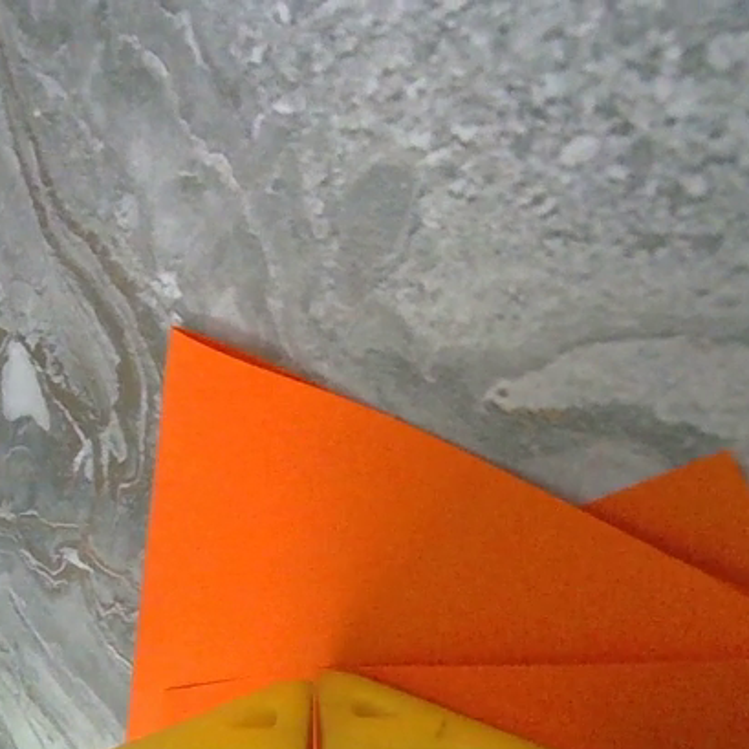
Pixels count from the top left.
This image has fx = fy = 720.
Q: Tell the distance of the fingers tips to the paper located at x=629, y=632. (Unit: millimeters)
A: 44 millimeters.
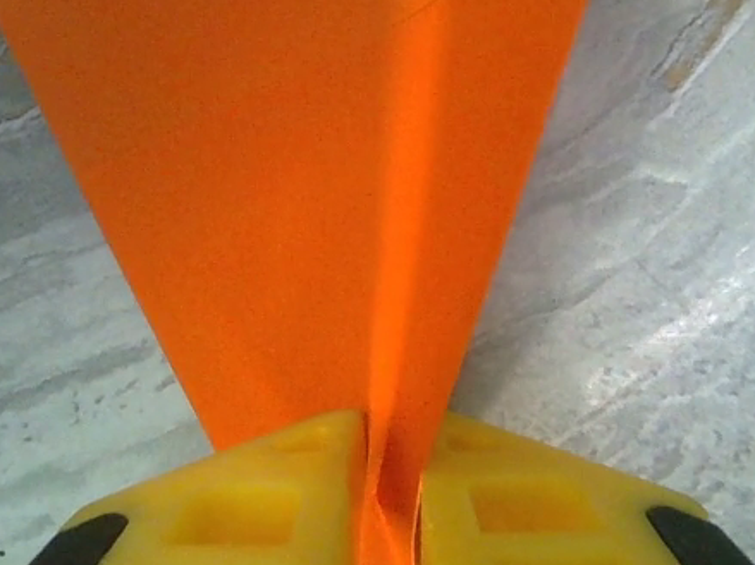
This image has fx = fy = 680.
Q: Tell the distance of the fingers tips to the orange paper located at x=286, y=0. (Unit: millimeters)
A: 61 millimeters.
